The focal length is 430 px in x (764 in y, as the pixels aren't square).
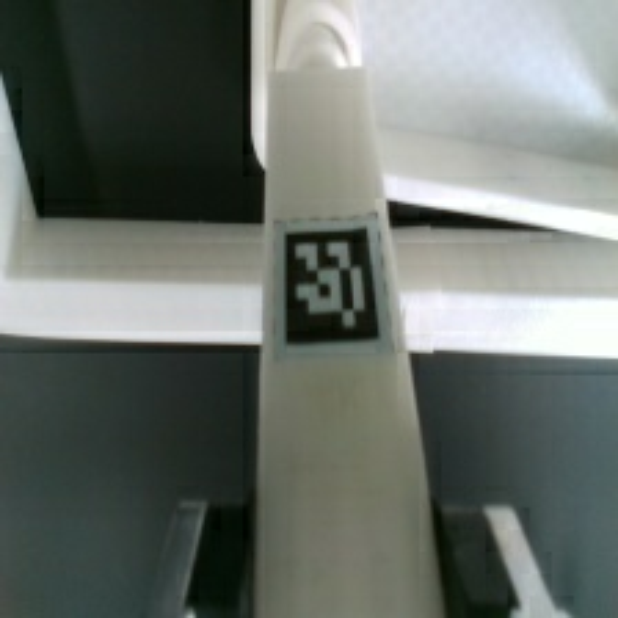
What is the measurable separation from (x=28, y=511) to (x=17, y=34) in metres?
0.208

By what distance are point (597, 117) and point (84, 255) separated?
0.812 feet

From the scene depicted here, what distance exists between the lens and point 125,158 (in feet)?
0.709

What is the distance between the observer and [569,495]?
0.294m

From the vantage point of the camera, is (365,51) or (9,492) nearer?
(365,51)

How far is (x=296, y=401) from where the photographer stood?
3.15 inches

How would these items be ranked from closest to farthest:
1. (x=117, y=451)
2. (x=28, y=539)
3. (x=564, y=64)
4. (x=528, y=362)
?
1. (x=564, y=64)
2. (x=528, y=362)
3. (x=117, y=451)
4. (x=28, y=539)

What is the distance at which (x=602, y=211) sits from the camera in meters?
0.190

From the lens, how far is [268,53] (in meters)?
0.175

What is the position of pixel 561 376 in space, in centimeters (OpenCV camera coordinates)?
(14.7, 2.4, 25.9)

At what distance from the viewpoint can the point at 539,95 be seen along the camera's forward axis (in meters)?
0.198

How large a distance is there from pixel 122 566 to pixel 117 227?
182 mm

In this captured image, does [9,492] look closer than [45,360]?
No

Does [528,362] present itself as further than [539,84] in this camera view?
Yes

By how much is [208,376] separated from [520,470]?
20.4cm

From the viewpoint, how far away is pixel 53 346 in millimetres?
260

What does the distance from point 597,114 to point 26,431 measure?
344mm

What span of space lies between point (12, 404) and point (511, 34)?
1.011ft

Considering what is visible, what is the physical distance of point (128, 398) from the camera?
0.898ft

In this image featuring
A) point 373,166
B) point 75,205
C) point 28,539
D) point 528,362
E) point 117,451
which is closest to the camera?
point 373,166

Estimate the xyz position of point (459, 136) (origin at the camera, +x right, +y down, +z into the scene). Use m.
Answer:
(0.069, -0.044, 0.206)

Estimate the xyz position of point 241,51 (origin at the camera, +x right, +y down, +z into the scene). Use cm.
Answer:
(-3.2, -6.4, 19.6)

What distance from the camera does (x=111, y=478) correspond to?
30.1 cm
